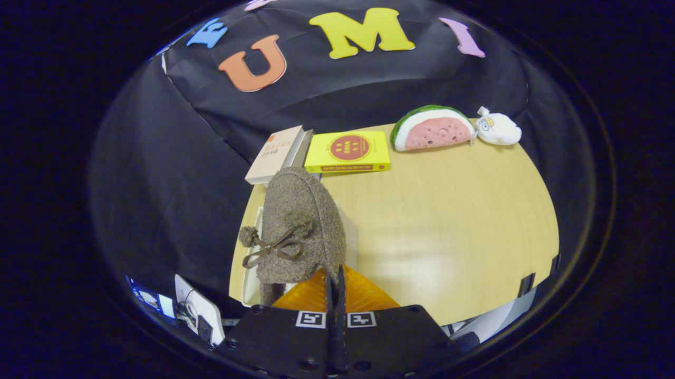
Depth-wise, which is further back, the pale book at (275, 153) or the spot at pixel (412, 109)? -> The spot at pixel (412, 109), it's more distant.
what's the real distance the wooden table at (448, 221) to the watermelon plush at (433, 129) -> It comes to 31.7 centimeters.
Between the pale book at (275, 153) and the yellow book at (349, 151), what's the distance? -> Approximately 25.8 centimeters.
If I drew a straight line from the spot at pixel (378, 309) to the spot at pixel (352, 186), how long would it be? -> That's roughly 46.4 centimeters.
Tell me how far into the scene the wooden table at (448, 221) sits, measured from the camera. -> Depth: 37.1 centimeters.
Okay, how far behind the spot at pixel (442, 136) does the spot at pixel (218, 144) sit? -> That's about 33.7 centimeters.
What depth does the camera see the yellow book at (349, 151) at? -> Looks like 53.2 centimeters.
